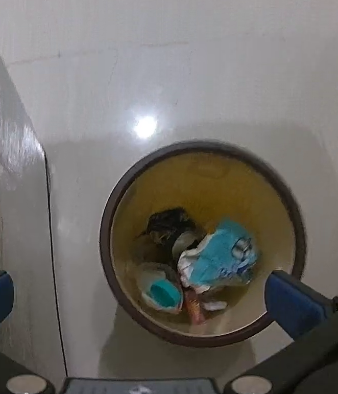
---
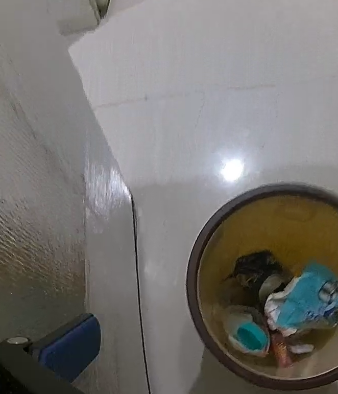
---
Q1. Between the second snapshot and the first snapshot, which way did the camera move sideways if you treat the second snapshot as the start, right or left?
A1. right

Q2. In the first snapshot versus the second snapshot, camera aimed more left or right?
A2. right

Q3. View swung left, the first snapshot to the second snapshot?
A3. yes

